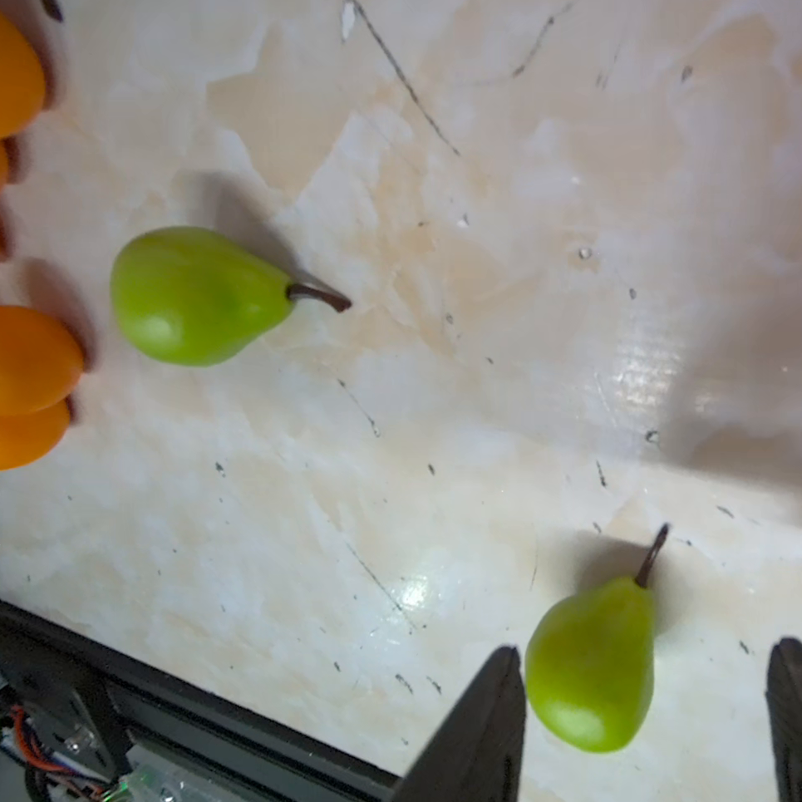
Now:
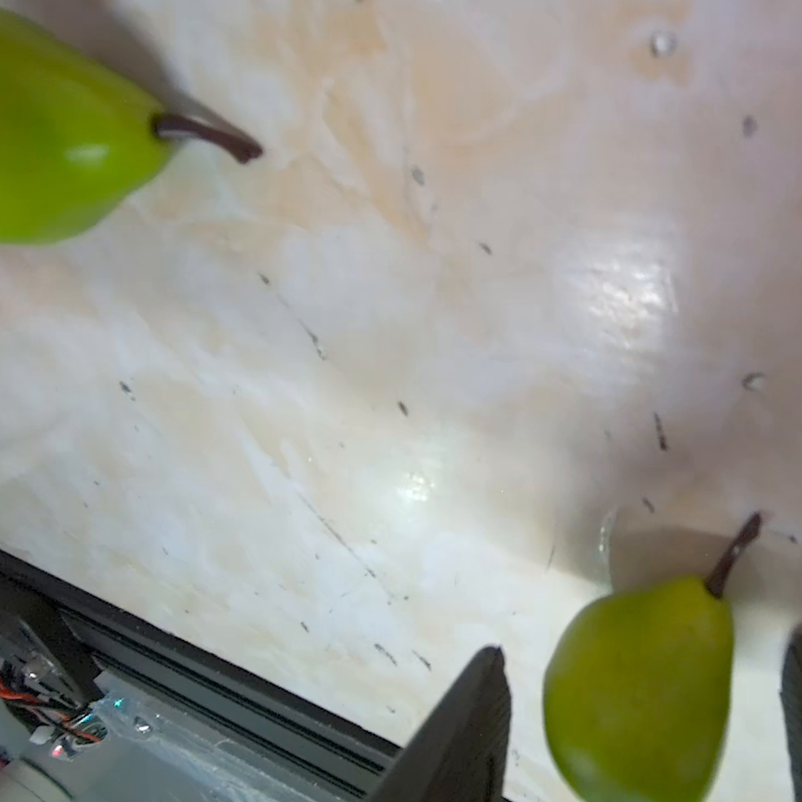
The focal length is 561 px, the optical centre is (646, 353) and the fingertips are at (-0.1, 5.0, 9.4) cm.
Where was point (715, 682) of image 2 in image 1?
[637, 641]
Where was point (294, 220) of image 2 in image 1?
[367, 345]
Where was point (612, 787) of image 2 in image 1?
[577, 716]
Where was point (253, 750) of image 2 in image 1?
out of view
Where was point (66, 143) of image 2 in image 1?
[239, 305]
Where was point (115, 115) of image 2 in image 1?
[268, 288]
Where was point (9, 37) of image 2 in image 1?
[214, 248]
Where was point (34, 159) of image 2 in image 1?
[220, 315]
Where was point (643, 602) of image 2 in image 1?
[593, 593]
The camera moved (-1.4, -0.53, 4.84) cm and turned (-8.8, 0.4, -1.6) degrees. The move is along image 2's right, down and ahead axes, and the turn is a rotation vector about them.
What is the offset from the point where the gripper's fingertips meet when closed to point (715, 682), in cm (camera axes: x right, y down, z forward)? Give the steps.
In image 1: (637, 641)
Lens distortion: small
With the camera's turn undone = (637, 641) rotated by (8.8, -0.4, 1.6) degrees = (627, 539)
Disparity in y = 539 − 682 = -143 px
Pixels from centre = 539 − 353 = 186 px
Depth = (focal length × move down − pixels from centre × move ahead) / disparity = (561 × (-0.53) − 186 × 4.84) / (-143) = (-297.33 − 900.24) / (-143) = -1197.57 / (-143) = 8.4 cm
Right of the camera ≈ 1.0 cm
Down from the camera ≈ 4.6 cm
From the fingertips = (right, down, depth) − fingertips = (1.0, 4.6, 8.4) − (-0.1, 5.0, 9.4) = (1.1, -0.4, -1.0) cm
Between the fingers? yes
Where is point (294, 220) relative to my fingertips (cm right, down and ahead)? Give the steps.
In image 1: (367, 345)
Lens distortion: small
With the camera's turn undone = (367, 345) rotated by (8.8, -0.4, 1.6) degrees = (359, 250)
Disparity in x = 359 − 294 = 65 px
Pixels from centre = 359 − 646 = -287 px
Depth = (focal length × move right − pixels from centre × move ahead) / disparity = (561 × (-1.4) − (-287) × 4.84) / 65 = (-785.4 − (-1389.08)) / 65 = 603.68 / 65 = 9.3 cm
Right of the camera = (x − centre x) × depth / focal length = (294 − 646) × 9.3 / 561 = -5.8 cm
Down from the camera = (y − centre y) × depth / focal length = (220 − 353) × 9.3 / 561 = -2.2 cm
From the fingertips = (right, down, depth) − fingertips = (-5.8, -2.2, 9.3) − (-0.1, 5.0, 9.4) = (-5.7, -7.2, -0.1) cm
Between the fingers? no
